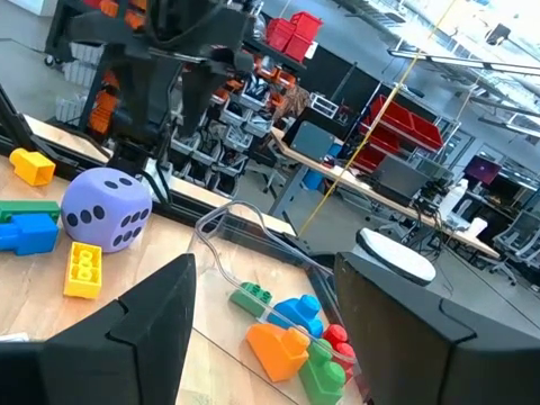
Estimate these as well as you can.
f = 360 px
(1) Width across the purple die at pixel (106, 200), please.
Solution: 101 mm.
